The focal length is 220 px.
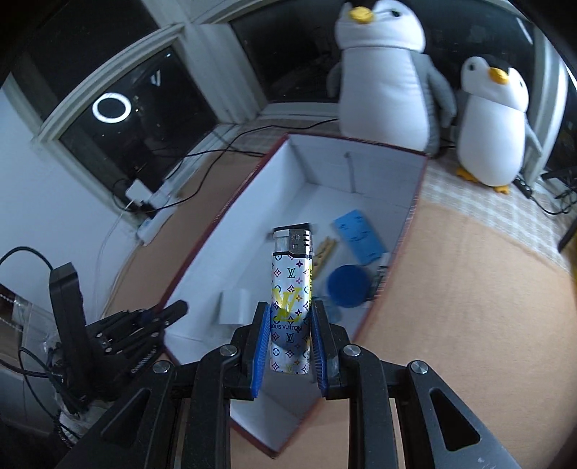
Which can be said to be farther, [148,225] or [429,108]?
[148,225]

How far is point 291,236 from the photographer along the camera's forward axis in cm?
12.4

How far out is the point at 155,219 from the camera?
0.429m

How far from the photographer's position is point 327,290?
251 millimetres

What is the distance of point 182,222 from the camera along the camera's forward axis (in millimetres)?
425

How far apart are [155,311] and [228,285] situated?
111 millimetres

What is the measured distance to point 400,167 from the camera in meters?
0.224

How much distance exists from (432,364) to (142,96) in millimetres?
733

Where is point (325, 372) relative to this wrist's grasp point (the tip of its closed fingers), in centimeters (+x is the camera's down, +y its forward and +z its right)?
(0.6, -6.0, 1.1)

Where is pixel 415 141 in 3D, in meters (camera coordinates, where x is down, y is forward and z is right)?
(-0.163, 0.264, 0.187)

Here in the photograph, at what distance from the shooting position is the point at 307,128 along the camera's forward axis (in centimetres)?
44.7

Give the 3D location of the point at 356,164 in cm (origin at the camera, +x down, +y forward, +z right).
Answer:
(-11.1, 26.4, 8.6)

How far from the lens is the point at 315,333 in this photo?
92mm

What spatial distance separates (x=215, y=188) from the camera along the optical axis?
1.446 ft

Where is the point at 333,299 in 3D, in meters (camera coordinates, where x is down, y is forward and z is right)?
(0.056, 0.244, 0.049)

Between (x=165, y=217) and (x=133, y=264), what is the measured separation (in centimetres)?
13.9

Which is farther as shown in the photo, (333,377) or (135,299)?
(135,299)

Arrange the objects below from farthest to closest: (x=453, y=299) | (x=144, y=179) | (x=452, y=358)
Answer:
(x=144, y=179) → (x=453, y=299) → (x=452, y=358)

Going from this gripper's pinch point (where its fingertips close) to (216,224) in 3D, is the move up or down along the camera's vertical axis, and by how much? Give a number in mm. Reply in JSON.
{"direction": "up", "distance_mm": 65}

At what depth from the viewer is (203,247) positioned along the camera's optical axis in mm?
234

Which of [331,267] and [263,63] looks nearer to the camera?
[331,267]

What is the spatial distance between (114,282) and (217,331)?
0.362 metres

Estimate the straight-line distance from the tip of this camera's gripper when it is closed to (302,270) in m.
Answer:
0.029

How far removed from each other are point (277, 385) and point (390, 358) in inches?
5.11

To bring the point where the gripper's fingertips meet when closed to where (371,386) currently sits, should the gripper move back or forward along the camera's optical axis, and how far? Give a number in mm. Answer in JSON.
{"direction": "back", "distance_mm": 73}

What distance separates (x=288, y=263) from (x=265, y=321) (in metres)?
0.034

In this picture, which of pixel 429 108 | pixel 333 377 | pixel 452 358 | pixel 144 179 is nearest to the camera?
pixel 333 377
